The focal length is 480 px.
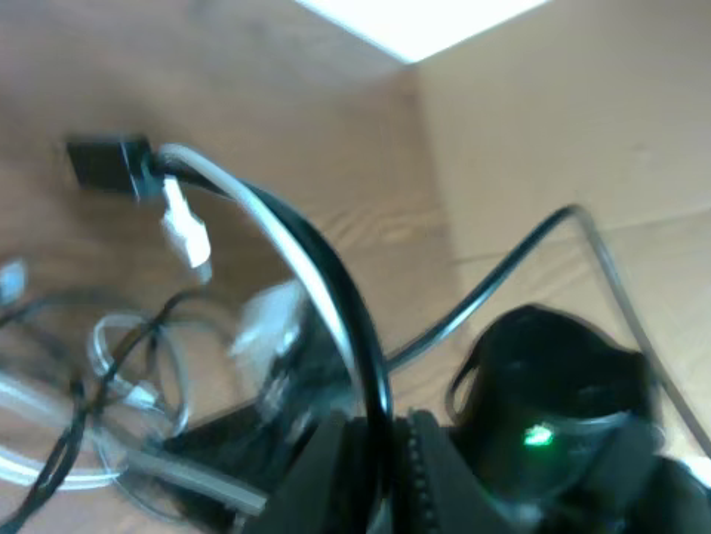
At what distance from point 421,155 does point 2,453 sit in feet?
2.611

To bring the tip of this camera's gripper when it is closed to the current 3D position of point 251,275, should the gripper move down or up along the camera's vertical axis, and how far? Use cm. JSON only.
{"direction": "up", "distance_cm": 2.5}

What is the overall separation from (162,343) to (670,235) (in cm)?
78.0

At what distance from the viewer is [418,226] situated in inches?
34.23

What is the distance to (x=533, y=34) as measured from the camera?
2.744 feet

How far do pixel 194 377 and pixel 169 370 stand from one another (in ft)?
0.086

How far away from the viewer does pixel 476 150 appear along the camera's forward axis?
3.010 feet

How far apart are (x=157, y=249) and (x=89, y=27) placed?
0.616ft

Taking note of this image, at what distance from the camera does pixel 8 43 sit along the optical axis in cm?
34.7

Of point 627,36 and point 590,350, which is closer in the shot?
point 590,350

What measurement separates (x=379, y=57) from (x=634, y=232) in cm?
54.0

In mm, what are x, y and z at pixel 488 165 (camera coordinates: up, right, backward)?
(194, 255, -909)

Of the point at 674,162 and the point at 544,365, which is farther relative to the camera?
the point at 674,162

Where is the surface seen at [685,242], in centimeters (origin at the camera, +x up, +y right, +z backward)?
(4.0, 54.3, -75.7)

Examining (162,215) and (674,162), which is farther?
(674,162)

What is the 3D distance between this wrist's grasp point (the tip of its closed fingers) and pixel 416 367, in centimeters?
68.7

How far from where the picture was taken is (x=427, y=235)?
0.894 meters

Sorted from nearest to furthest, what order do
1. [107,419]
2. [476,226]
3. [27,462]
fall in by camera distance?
1. [27,462]
2. [107,419]
3. [476,226]

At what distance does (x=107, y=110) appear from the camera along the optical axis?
40.1cm

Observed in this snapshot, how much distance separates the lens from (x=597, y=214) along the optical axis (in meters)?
0.819

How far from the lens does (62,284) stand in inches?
13.72

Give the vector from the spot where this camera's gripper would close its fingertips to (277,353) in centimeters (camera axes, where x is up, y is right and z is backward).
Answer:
(0.3, -3.2, -7.9)

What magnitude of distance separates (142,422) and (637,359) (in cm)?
34.5

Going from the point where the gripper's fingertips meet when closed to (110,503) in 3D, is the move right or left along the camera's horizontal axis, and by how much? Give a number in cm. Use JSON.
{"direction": "left", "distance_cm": 17.7}

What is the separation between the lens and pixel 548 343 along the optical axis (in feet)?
0.610

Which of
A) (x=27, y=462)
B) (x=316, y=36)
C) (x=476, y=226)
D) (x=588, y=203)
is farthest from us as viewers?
(x=476, y=226)

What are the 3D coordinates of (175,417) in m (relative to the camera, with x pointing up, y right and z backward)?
(-0.123, -0.147, -0.401)
